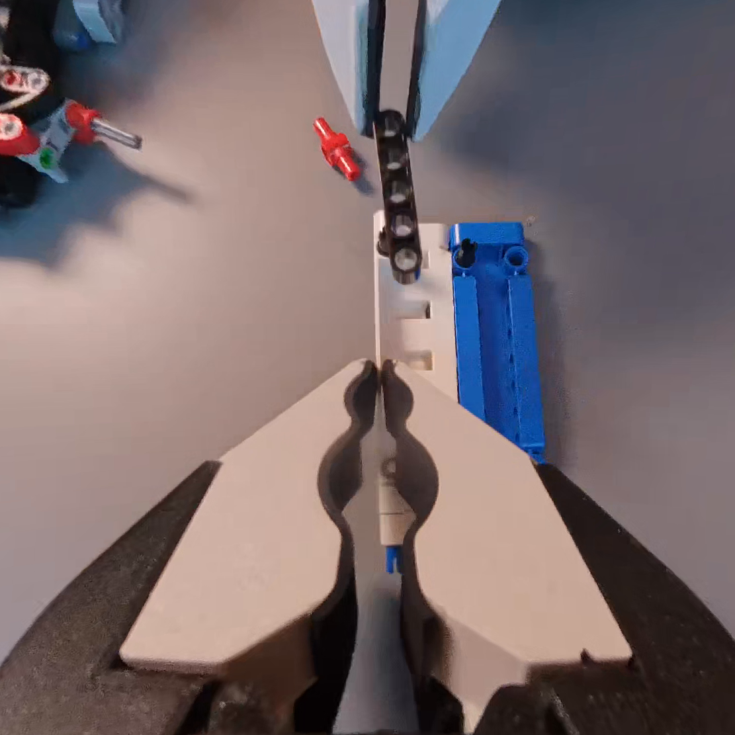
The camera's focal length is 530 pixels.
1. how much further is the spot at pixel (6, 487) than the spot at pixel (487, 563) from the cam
9.1 centimetres
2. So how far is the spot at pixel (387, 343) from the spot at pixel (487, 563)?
9.1 centimetres
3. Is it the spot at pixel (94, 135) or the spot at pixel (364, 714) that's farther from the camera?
the spot at pixel (94, 135)
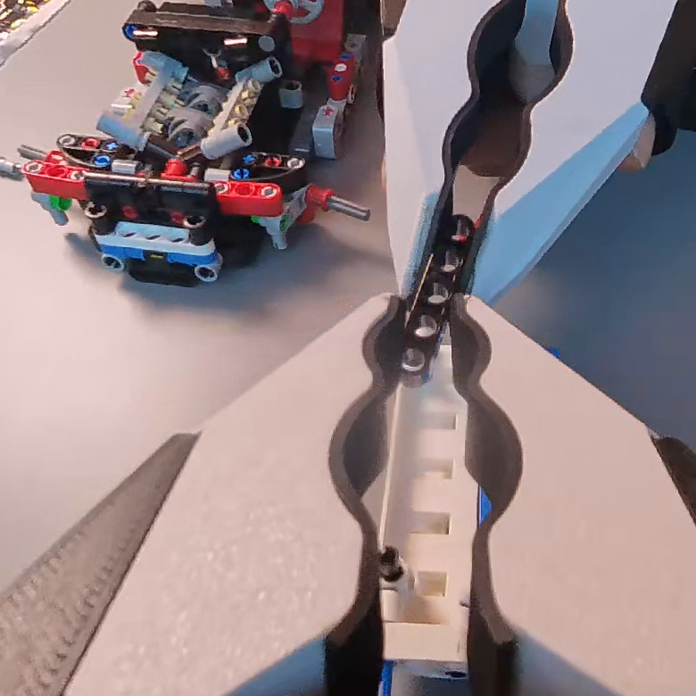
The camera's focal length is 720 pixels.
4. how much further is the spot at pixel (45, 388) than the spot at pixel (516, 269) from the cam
7.6 centimetres
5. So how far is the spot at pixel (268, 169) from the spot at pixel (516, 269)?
11.9 centimetres
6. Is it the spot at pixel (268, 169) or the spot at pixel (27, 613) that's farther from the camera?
the spot at pixel (268, 169)
